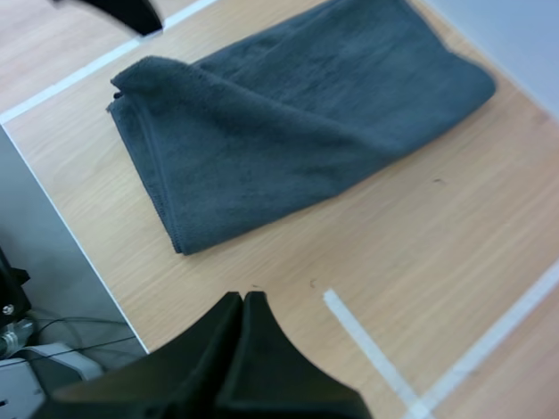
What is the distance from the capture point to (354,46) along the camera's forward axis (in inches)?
15.80

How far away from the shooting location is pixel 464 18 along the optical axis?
39.2cm

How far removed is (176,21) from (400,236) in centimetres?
34.4

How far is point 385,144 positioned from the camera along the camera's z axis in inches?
14.32

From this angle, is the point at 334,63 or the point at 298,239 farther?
the point at 334,63

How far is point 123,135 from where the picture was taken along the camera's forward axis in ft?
1.127

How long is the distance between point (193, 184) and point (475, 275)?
0.286 metres

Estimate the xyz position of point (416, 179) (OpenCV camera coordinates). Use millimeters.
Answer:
(142, -31, 356)

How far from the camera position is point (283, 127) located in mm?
346

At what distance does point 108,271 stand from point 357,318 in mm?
226

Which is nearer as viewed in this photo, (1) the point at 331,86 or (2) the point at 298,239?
(2) the point at 298,239

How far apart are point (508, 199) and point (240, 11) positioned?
36.7cm

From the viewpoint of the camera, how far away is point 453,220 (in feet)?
1.131

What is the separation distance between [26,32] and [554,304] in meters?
0.611

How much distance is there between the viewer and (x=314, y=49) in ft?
1.295

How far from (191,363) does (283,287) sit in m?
0.251

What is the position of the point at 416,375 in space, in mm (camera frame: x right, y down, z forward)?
(120, 145, 296)

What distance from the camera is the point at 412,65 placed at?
1.313 feet

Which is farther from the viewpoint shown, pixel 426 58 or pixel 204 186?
pixel 426 58

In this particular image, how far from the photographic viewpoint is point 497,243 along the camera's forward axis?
34.0 cm

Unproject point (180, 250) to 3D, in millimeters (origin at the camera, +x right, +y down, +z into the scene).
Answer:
(-89, 38, 313)
